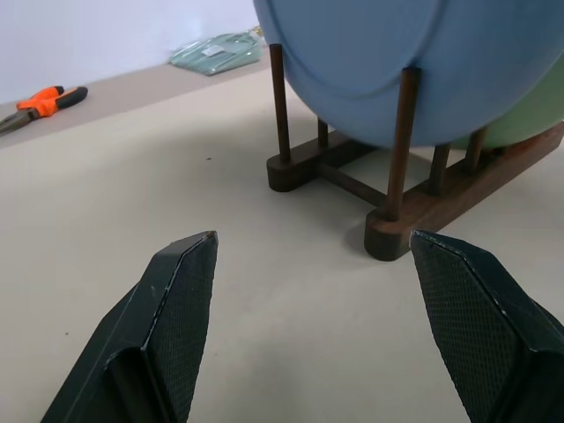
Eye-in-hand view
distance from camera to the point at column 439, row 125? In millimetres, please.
159 mm
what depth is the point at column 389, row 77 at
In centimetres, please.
16 cm
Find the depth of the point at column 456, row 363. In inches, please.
3 in
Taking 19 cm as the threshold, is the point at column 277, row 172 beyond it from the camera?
yes
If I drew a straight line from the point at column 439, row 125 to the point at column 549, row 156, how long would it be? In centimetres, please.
16 cm
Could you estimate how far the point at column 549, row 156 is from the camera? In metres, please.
0.26 m
